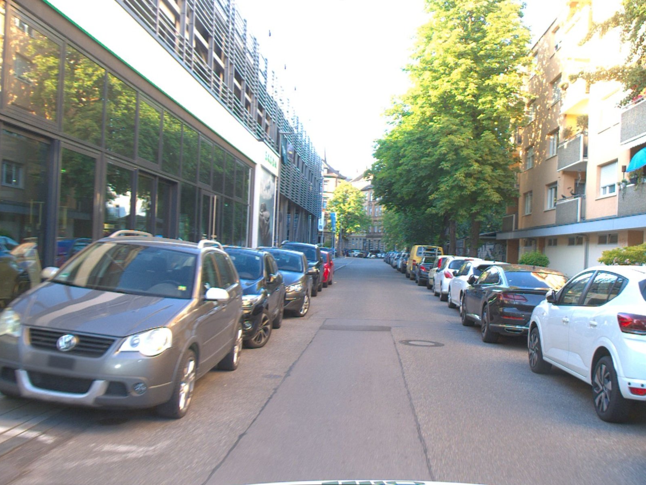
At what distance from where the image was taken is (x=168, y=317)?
18.5 feet

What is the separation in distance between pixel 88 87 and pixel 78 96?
115 inches

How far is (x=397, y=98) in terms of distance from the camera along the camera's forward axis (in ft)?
112

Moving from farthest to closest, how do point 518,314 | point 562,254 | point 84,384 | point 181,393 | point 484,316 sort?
point 562,254
point 484,316
point 518,314
point 181,393
point 84,384

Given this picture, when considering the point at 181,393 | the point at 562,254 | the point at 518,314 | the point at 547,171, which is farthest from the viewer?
the point at 547,171

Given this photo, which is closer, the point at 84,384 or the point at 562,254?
the point at 84,384

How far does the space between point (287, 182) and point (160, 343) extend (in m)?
35.9

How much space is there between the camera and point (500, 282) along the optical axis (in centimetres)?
1176

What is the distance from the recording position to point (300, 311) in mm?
15383

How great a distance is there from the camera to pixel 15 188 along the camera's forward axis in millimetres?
37967

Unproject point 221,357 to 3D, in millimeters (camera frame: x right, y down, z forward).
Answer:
(-1087, 1170, 7003)

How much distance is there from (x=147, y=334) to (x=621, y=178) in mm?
24201

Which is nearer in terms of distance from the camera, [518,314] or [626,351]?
[626,351]

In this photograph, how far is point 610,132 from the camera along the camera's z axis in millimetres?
26879

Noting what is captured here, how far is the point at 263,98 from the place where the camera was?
1209 inches

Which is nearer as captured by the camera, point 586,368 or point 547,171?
point 586,368

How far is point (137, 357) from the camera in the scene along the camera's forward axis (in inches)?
205

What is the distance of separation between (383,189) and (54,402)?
47171 millimetres

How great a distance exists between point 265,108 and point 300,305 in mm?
17604

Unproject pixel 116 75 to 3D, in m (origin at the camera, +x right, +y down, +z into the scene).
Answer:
(-4.06, -3.13, 12.90)

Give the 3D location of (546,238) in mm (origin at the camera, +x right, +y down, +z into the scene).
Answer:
(12536, -199, 36195)

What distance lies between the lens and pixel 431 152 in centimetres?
3367

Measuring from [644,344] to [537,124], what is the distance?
117 feet
